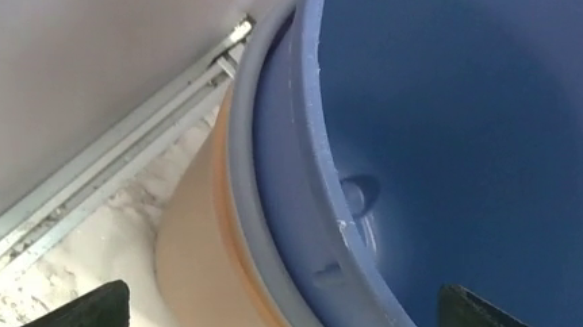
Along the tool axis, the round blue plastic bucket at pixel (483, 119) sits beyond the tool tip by 20.2 centimetres.
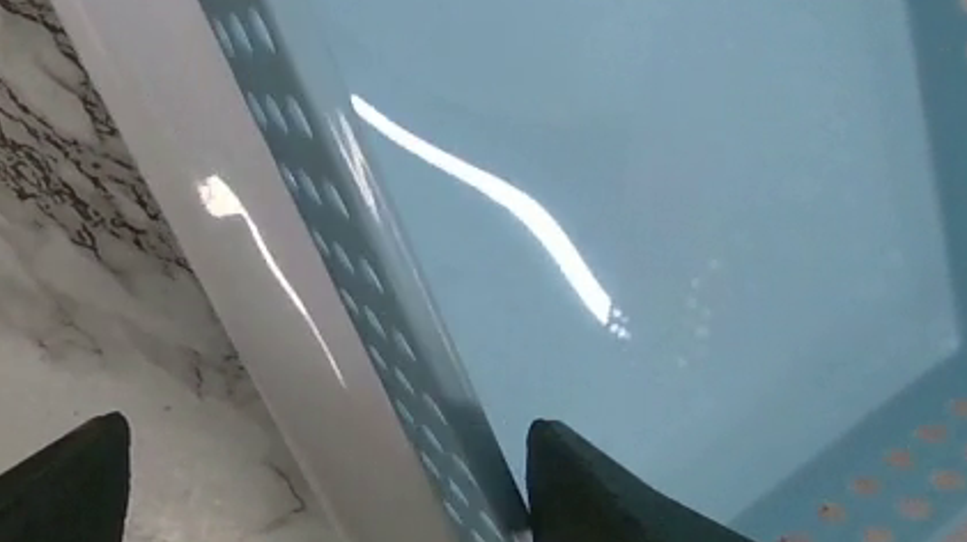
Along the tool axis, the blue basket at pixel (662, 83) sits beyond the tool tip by 11.3 centimetres.
